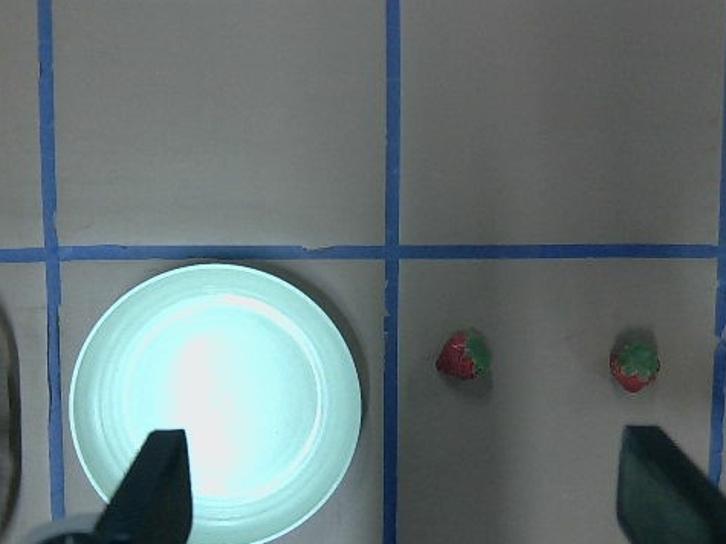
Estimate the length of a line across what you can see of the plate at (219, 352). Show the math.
True span: about 19.9 cm
Edge pixels: (91, 332), (342, 473)
Span in the image = sqrt((342 - 91)^2 + (473 - 332)^2) = 288 px
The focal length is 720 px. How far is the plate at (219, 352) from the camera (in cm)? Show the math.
Distance = focal length * true span / span in the image = 720 * 19.9 / 288 = 49.7 cm
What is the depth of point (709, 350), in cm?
51.9
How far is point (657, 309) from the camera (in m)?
0.515
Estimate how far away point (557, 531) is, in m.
0.525
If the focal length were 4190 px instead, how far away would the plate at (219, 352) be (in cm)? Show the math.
Distance = focal length * true span / span in the image = 4190 * 19.9 / 288 = 289.5 cm
